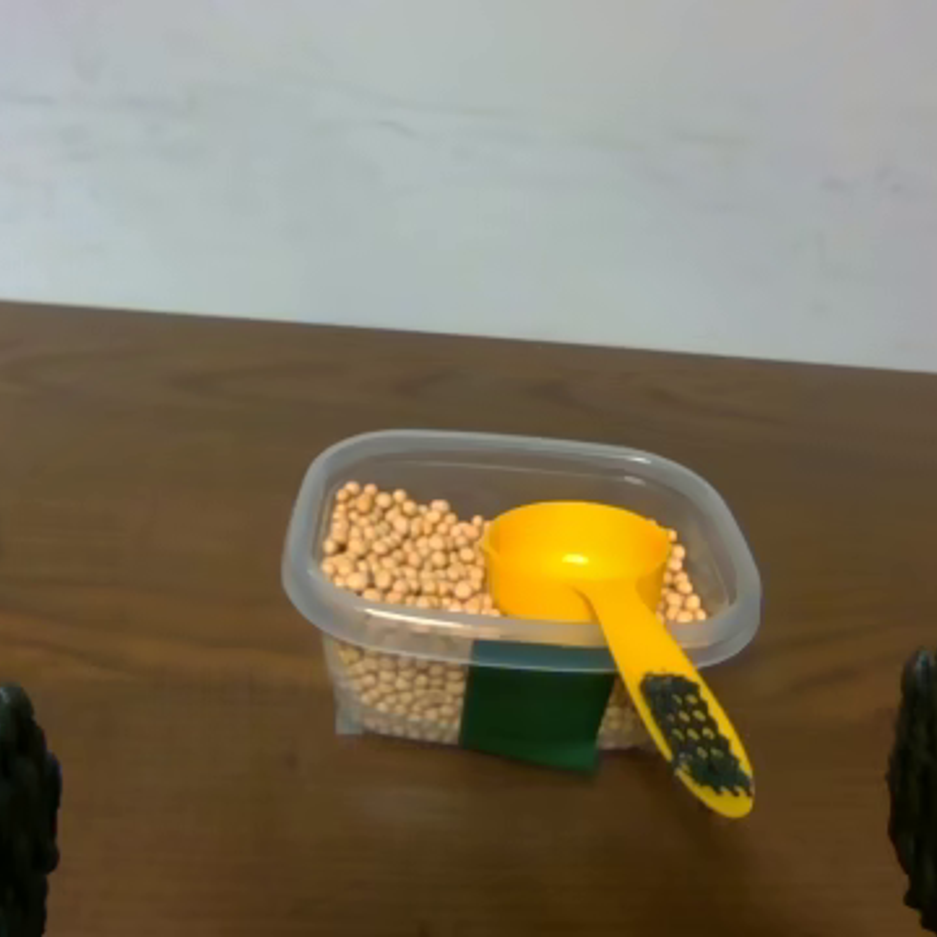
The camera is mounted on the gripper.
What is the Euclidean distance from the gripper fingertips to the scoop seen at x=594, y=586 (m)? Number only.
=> 0.178
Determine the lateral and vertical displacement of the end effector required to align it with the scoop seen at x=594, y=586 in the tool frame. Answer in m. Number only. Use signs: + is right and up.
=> [0.045, -0.075]
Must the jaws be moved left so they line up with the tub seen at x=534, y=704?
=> No.
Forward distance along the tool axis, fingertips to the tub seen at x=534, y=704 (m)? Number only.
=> 0.145
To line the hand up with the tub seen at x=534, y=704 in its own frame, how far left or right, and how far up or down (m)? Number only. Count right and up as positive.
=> [0.027, -0.113]
